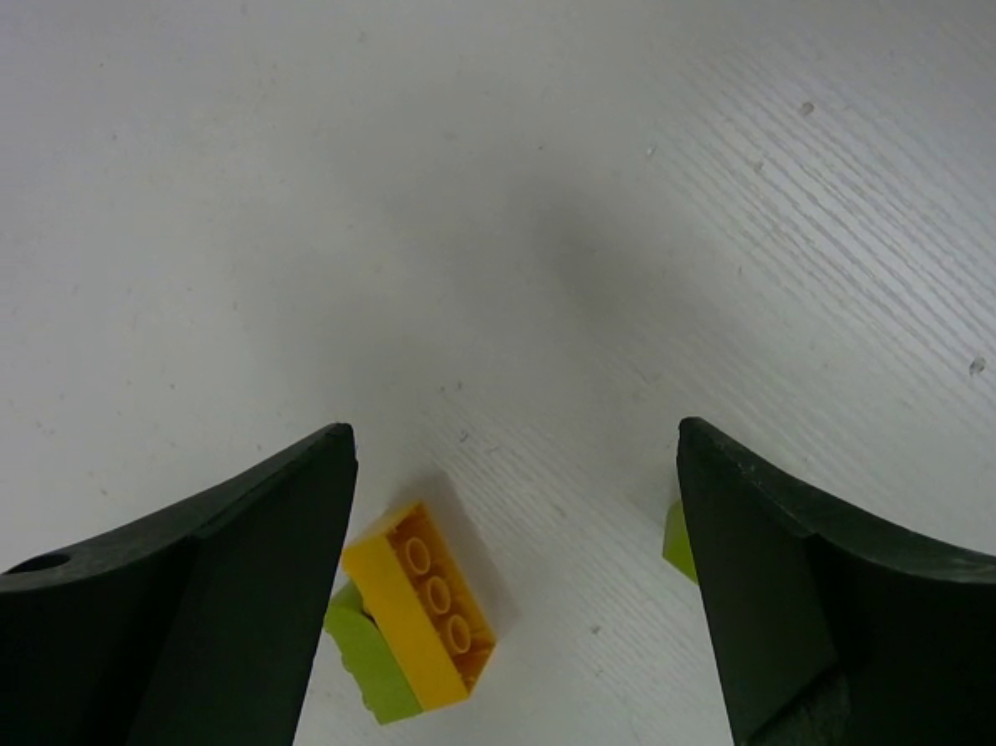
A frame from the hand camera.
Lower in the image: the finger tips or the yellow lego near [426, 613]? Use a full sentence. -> The yellow lego near [426, 613] is lower in the image.
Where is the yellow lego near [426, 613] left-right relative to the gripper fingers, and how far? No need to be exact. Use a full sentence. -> The left/right gap between the gripper fingers and the yellow lego near [426, 613] measures 3 cm left.
